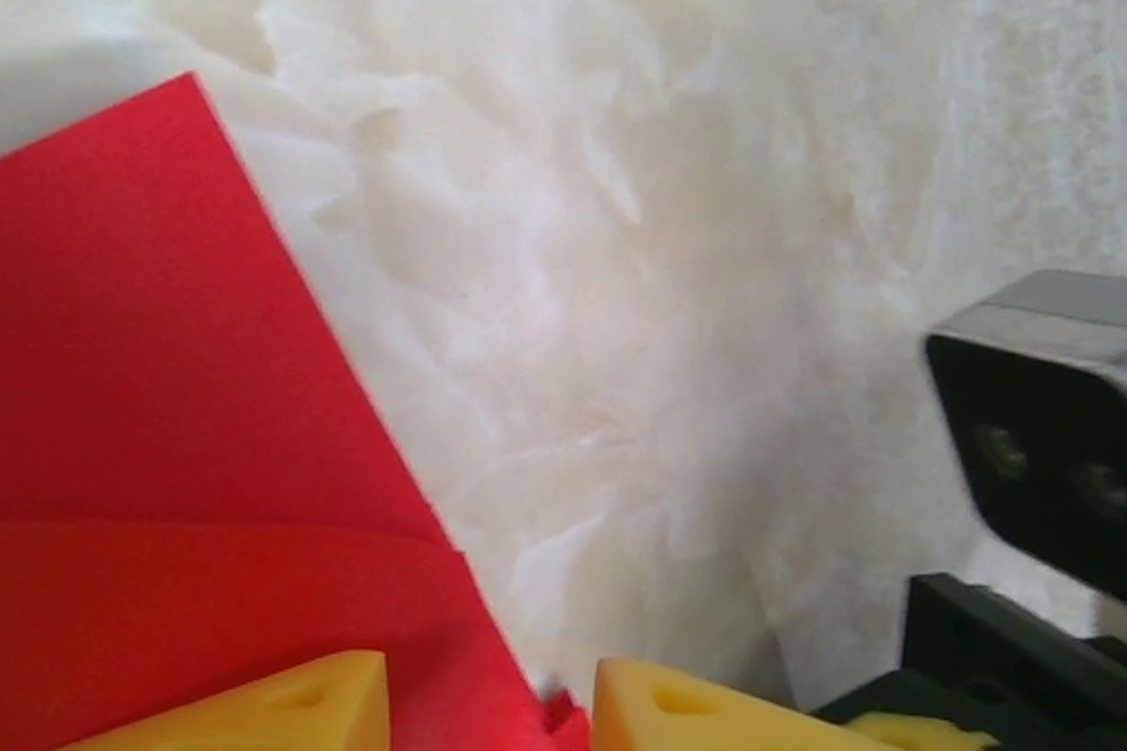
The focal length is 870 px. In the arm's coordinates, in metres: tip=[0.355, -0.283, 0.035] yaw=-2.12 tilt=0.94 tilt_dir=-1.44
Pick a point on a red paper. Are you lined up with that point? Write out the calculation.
Red paper: at (82, 332)
Spot straight below the gripper: (413, 673)
Offset right in the image: about -0.039 m
Offset up in the image: about 0.037 m
Image right, in the arm's axes = (cos(yaw), sin(yaw)) = (cos(-2.12), sin(-2.12)) = (-0.522, -0.853)
Image up, in the arm's axes = (-sin(yaw), cos(yaw)) = (0.853, -0.522)
Move = offset right * image right + offset up * image up = -0.039 * (-0.522, -0.853) + 0.037 * (0.853, -0.522) = (0.052, 0.014) m
New position = tip + move = (0.355, -0.283) + (0.052, 0.014) = (0.407, -0.269) m
Distance to move = sqrt(0.052^2 + 0.014^2) = 0.054 m
Lined up (within 0.02 m)? 0.054 >= 0.02, so no
